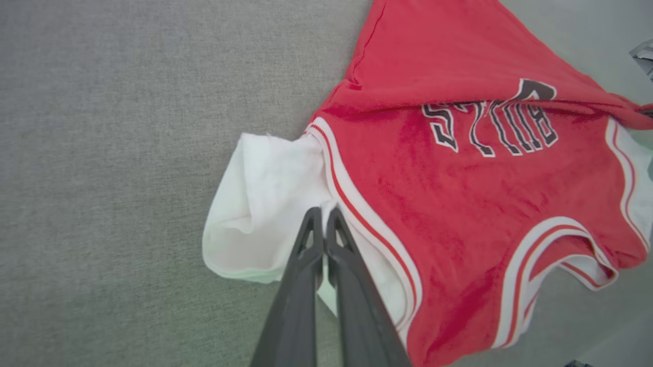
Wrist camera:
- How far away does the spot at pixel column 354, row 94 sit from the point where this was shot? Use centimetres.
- 16.9 cm.
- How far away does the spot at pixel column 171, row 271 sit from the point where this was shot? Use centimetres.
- 12.6 cm.
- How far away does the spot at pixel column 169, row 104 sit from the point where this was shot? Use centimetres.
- 15.4 cm.
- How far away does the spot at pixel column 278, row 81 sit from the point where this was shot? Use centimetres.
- 17.7 cm.
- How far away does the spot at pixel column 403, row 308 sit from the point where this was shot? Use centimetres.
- 13.1 cm.
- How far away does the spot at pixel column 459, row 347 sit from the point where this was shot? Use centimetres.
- 14.5 cm.
